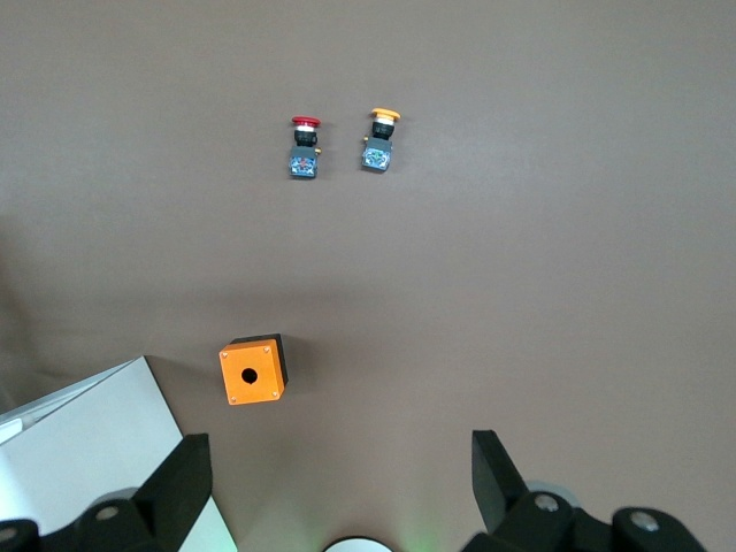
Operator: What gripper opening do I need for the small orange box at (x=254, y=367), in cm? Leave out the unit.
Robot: 8.4
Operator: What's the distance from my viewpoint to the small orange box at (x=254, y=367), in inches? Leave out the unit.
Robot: 23.7
